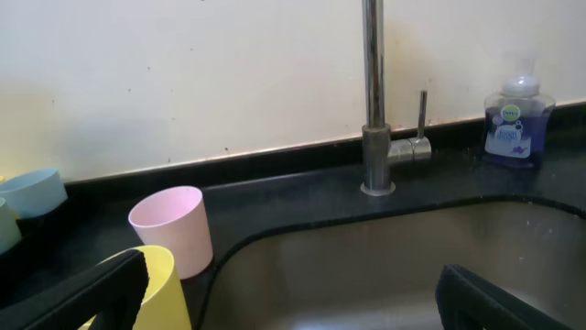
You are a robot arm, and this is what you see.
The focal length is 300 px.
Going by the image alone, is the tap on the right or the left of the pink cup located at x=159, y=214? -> Right
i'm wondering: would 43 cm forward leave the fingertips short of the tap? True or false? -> False
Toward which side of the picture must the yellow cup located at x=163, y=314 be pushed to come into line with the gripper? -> Right
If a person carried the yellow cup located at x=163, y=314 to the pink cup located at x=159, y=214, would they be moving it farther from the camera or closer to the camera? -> Farther
